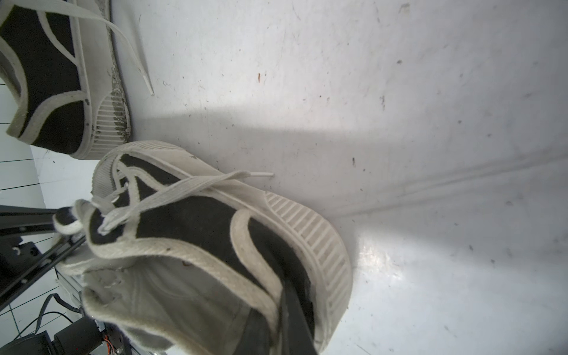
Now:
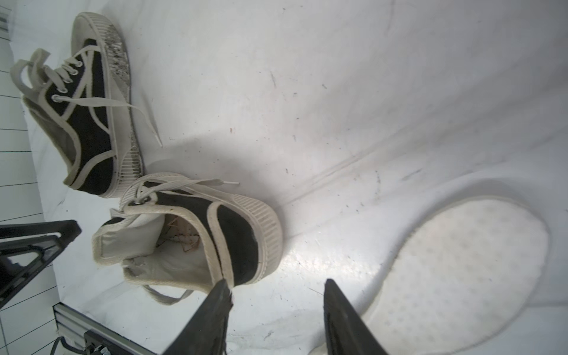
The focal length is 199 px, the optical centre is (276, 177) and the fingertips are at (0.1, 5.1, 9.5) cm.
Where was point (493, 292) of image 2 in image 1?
out of view
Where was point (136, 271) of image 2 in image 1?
[104, 296]
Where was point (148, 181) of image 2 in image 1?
[128, 155]
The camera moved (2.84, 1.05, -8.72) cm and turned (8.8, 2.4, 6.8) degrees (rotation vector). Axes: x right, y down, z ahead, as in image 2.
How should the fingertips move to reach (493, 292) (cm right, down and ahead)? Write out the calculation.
In image 1: out of view, so can't triangulate
Depth by eye ~ 14.2 cm
Right of the camera ~ 15.5 cm
Down from the camera ~ 7.7 cm
From the fingertips = (right, down, depth) - fingertips = (15.5, 7.7, 14.2) - (0.1, 5.1, 9.5) = (15.4, 2.6, 4.7) cm
Between the fingers? no
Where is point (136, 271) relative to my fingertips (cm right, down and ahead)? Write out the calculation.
In image 1: (104, 296)
Lens distortion: small
Without the rotation = (104, 296) rotated by (-8.8, -2.4, -6.8) degrees = (85, 373)
Shift in y = 373 - 271 = 102 px
Pixels from centre = 373 - 177 = 196 px
Depth = (focal length * move down - pixels from centre * move ahead) / shift = (199 * 1.05 - 196 * (-8.72)) / 102 = (208.95 - (-1709.12)) / 102 = 1918.07 / 102 = 18.8 cm
Right of the camera ~ -13.2 cm
Down from the camera ~ 8.3 cm
From the fingertips = (right, down, depth) - fingertips = (-13.2, 8.3, 18.8) - (0.1, 5.1, 9.5) = (-13.3, 3.2, 9.3) cm
Between the fingers? no
